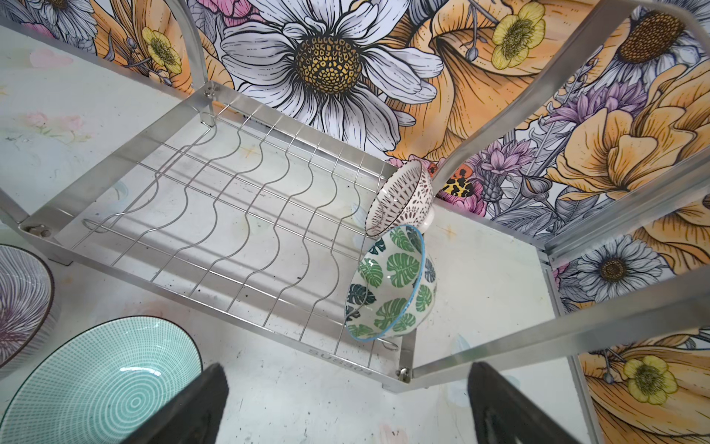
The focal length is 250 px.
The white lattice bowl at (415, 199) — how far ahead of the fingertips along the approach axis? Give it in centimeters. I'd say 20.9 centimeters.
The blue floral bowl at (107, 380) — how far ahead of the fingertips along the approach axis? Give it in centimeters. I'd say 7.6 centimeters.
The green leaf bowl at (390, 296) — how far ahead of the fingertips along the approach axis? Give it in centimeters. I'd say 17.4 centimeters.
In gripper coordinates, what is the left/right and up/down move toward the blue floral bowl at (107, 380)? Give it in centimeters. Move 20.1 centimeters to the left and 10.8 centimeters down.
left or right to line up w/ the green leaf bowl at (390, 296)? Going by the photo, right.
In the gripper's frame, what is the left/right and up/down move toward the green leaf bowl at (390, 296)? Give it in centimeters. Aligning the claw with the green leaf bowl at (390, 296) in gripper coordinates takes 5.4 centimeters to the right and 11.0 centimeters down.
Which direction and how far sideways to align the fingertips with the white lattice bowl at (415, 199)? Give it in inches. Maybe 3.2 inches to the right.
